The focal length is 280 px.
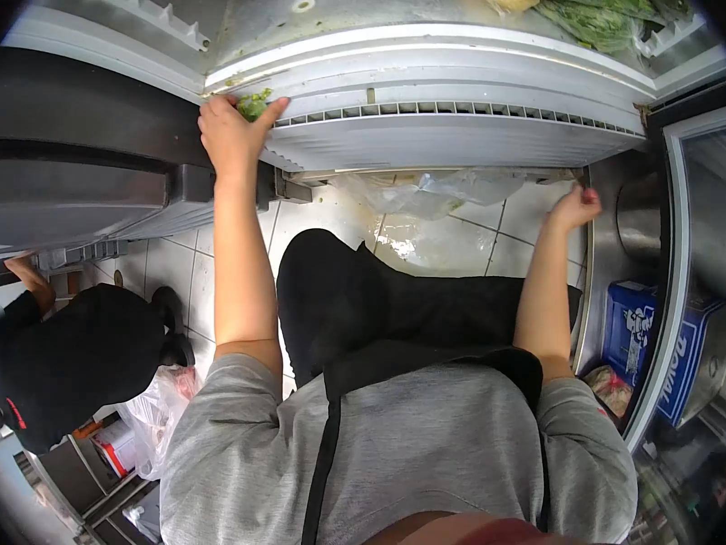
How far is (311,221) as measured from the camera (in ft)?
2.481

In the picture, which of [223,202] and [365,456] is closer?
[365,456]

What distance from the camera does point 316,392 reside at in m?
0.214

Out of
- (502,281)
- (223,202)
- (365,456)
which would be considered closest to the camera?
(365,456)

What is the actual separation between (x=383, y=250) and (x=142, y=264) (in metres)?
1.010

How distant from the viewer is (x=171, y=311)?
2.474 feet

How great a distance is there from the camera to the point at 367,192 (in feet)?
1.926

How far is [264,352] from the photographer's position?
0.939ft

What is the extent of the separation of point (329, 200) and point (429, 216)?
0.270 metres

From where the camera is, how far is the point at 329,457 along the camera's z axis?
143 mm

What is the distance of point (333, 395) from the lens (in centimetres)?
19.7

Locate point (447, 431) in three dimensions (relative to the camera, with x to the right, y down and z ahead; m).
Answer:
(0.064, 0.121, 0.181)

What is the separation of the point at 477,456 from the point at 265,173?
573 mm

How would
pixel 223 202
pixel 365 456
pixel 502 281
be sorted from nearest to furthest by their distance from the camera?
pixel 365 456
pixel 223 202
pixel 502 281

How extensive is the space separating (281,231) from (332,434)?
690 millimetres

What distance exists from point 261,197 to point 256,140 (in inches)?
10.64

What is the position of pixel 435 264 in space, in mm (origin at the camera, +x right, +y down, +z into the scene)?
(189, -21, 709)

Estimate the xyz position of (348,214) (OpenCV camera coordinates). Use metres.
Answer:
(-0.037, -0.156, 0.735)

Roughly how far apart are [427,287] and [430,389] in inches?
12.38

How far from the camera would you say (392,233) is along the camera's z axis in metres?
0.723

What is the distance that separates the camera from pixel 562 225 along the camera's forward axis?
331 mm

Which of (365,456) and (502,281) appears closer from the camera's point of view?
(365,456)
